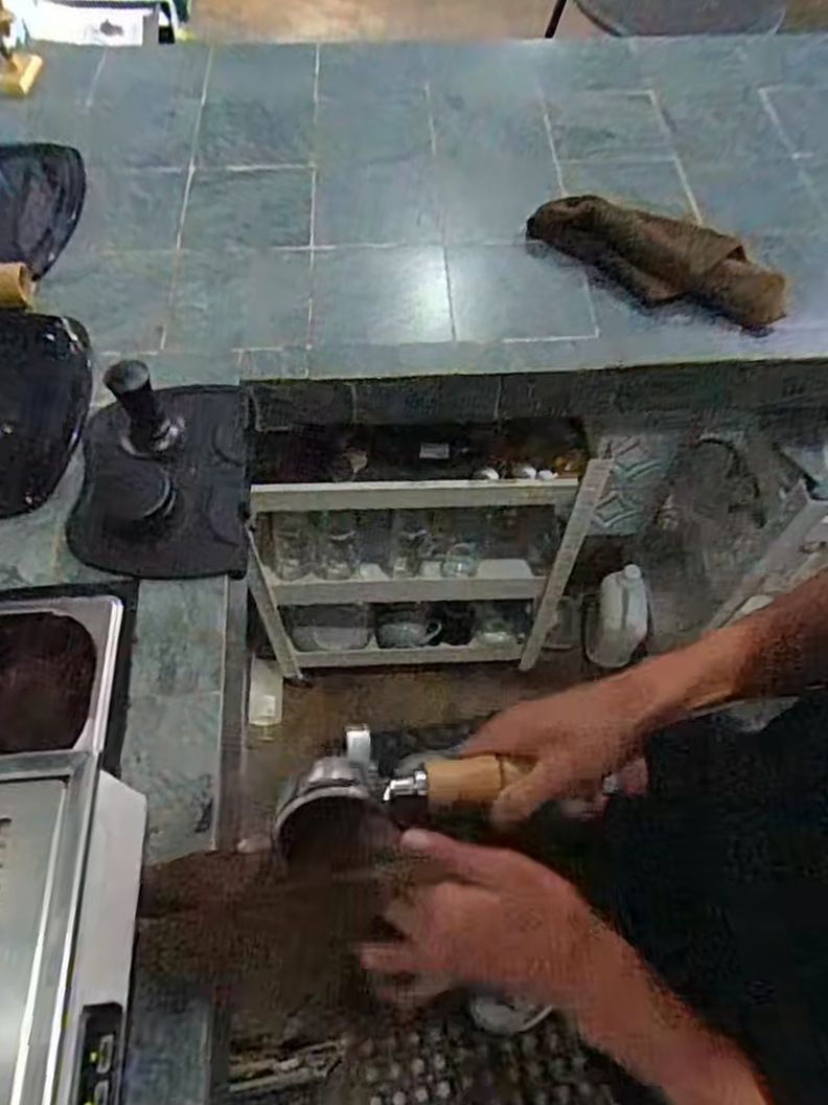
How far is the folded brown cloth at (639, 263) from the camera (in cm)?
78.7
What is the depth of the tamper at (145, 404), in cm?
64.1
